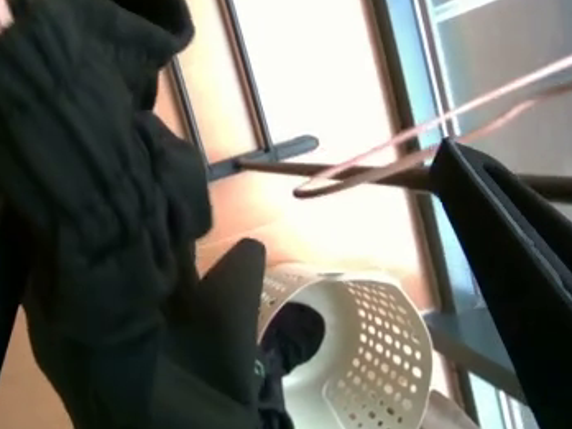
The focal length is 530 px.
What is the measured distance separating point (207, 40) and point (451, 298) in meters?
0.881

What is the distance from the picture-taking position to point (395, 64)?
1305 mm

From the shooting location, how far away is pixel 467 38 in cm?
123.0

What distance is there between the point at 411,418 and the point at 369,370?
0.544 ft

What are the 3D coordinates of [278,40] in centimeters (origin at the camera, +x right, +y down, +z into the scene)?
(-2.0, -40.9, 123.3)

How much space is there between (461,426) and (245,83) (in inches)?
35.94

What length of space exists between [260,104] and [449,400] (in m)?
0.848

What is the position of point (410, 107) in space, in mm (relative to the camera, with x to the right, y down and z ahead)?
(291, -259, 1322)

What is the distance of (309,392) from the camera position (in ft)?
4.286

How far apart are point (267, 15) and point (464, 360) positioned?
0.903 m

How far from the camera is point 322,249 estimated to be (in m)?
1.340

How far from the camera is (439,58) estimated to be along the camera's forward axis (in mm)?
1316

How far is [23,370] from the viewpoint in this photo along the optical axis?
115.2 cm

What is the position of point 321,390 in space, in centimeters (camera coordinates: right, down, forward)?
(7.6, 41.5, 130.9)

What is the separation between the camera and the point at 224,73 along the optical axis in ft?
3.948

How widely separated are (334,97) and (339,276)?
529 millimetres

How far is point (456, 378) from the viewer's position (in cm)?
150.4

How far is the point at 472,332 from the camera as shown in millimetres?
1319
